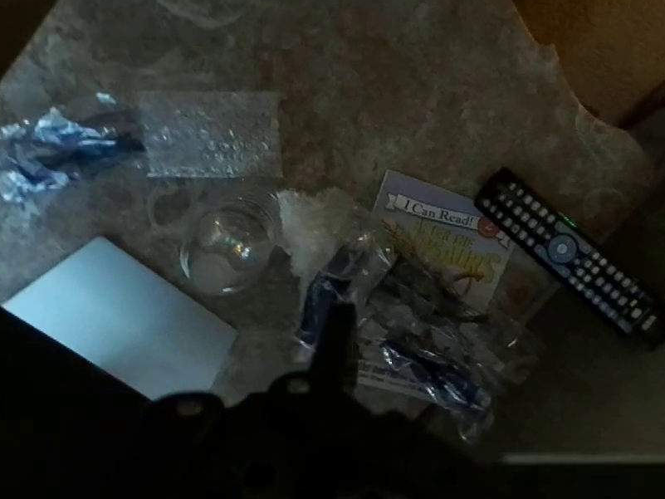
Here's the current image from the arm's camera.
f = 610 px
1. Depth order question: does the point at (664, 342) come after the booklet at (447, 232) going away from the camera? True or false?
false
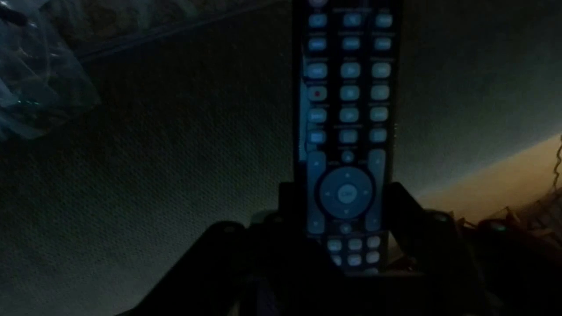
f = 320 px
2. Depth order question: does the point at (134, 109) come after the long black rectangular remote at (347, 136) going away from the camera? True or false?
true
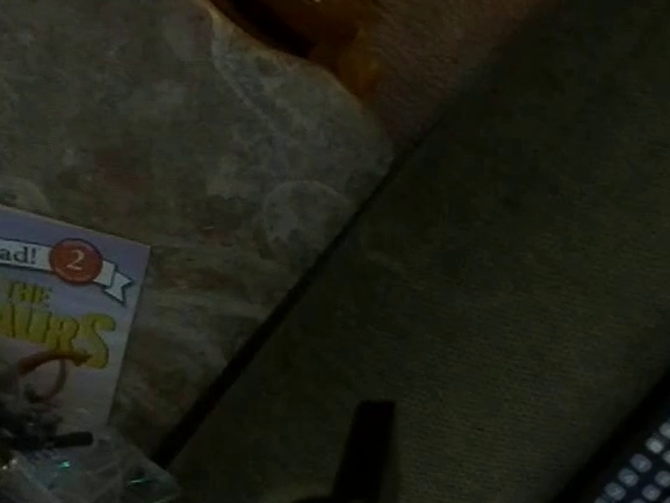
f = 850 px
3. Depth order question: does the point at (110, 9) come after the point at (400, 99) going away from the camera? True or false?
false
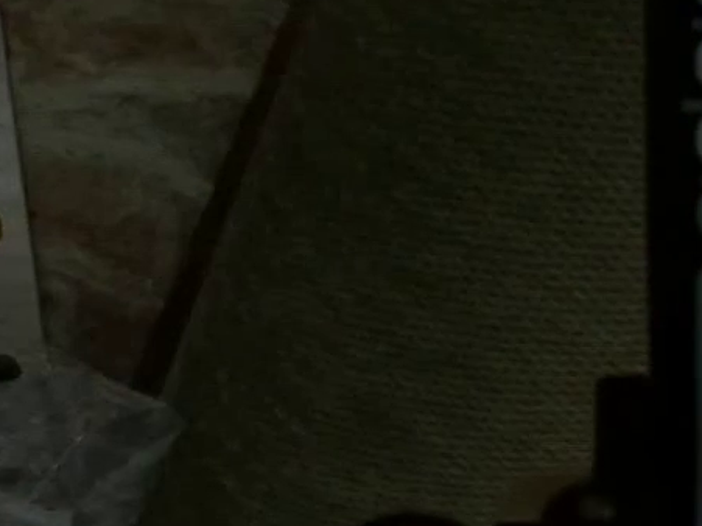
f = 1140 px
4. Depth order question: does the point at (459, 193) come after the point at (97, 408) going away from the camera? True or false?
false
